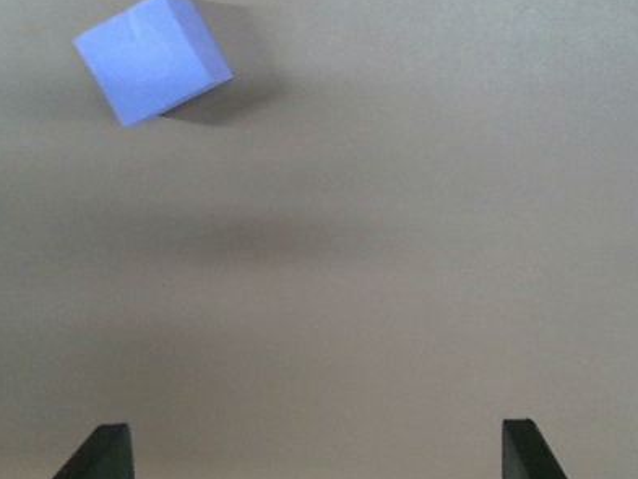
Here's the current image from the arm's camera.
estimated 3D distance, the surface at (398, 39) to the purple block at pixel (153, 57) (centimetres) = 15.8
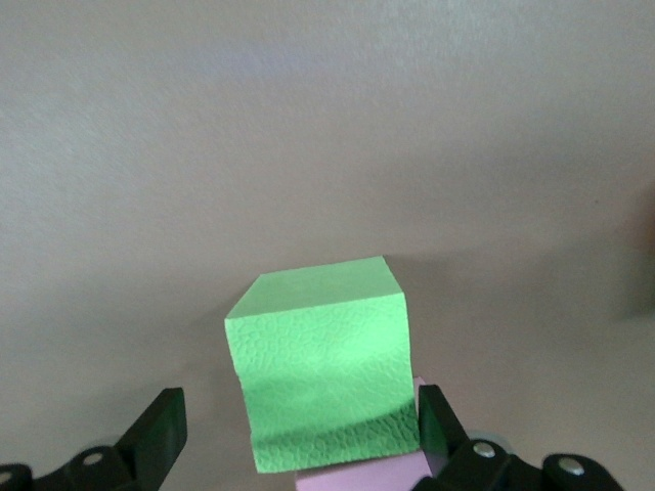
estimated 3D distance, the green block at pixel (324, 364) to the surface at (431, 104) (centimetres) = 12.1
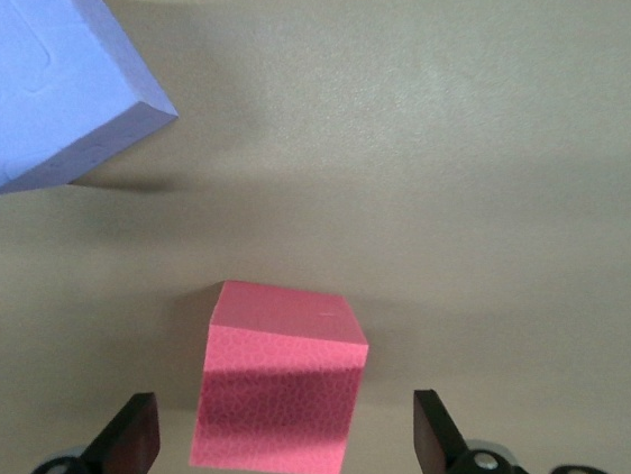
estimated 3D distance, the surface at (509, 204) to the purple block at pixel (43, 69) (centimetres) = 20.5
